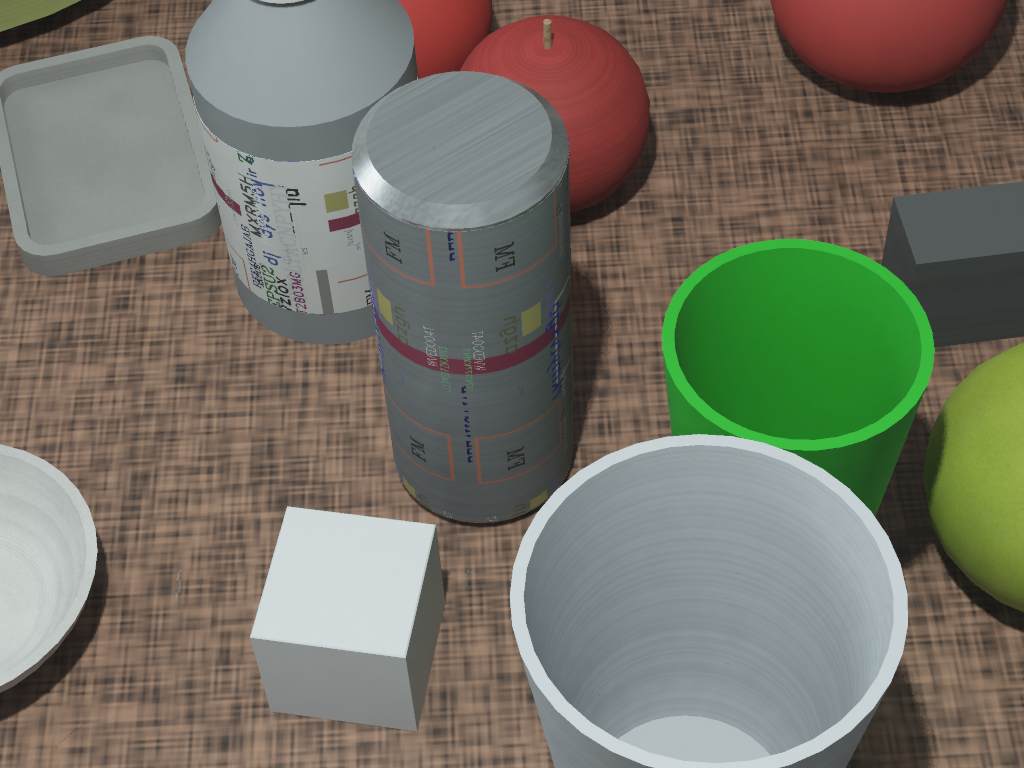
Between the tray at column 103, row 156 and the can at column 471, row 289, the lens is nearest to the can.
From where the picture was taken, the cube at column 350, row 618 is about 19.5 inches away.
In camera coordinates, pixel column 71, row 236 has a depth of 24.8 inches.
